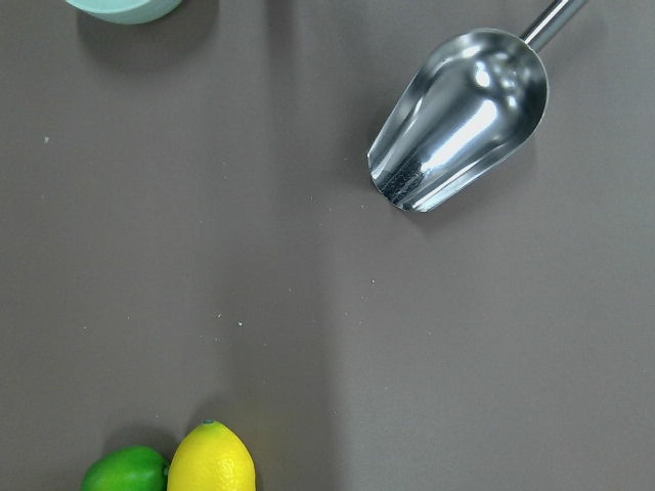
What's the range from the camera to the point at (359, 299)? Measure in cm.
39.1 centimetres.
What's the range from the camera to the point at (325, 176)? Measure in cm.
40.1 centimetres.
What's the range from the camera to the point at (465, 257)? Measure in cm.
38.4 centimetres.
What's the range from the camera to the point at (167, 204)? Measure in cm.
41.6 centimetres.
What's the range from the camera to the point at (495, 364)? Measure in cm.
37.6 centimetres.
